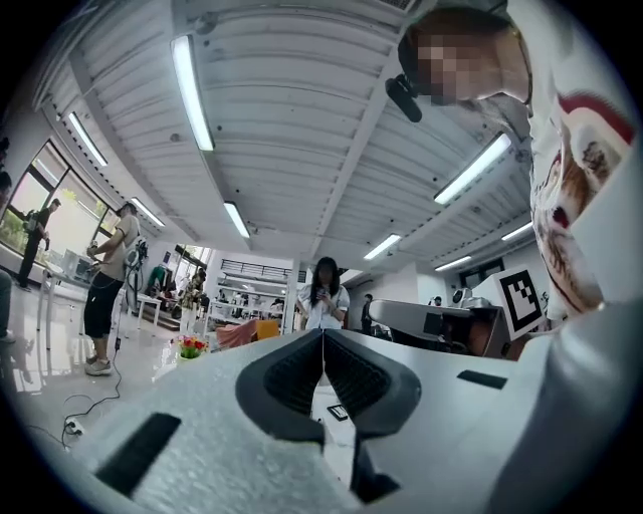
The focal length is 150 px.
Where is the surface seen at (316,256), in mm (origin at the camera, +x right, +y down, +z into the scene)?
(-156, 3, 4967)

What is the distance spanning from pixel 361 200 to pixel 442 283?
456.4cm

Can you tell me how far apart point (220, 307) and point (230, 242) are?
2076mm

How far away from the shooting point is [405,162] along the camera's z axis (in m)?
1.701

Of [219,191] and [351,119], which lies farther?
[219,191]

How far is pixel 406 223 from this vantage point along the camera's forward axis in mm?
2956

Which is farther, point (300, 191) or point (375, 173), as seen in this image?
point (300, 191)

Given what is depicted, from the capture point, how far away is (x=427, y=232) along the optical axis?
290.3 cm

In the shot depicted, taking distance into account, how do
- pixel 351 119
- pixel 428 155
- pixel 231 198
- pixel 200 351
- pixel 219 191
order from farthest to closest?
pixel 231 198 → pixel 219 191 → pixel 428 155 → pixel 351 119 → pixel 200 351

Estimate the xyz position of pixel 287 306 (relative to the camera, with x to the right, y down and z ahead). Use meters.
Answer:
(-0.942, 1.402, 4.065)

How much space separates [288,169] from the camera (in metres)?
2.012

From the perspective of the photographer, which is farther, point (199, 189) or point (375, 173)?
point (199, 189)

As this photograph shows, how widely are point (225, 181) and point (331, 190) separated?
1813 millimetres

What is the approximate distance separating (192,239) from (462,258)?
8.073 meters

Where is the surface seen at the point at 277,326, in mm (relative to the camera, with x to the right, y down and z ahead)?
(-724, 1163, 2329)

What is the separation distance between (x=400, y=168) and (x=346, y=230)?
6.026ft

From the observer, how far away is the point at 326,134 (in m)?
1.504

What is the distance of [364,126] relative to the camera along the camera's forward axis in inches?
50.78

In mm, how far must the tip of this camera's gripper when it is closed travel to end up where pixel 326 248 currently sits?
4332

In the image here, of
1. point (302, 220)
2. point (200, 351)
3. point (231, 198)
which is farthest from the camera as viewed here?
point (302, 220)

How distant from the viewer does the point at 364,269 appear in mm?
5191

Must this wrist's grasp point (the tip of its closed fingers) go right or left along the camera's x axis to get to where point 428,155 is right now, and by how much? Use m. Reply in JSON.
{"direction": "right", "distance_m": 1.381}

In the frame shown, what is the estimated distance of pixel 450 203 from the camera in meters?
2.227

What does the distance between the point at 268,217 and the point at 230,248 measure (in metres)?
2.606

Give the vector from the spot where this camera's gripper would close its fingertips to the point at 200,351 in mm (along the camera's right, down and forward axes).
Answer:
(-641, 447, 482)

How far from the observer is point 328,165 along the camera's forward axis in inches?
75.67

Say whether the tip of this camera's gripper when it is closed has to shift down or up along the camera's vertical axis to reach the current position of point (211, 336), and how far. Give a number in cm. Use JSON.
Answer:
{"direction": "down", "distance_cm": 188.5}
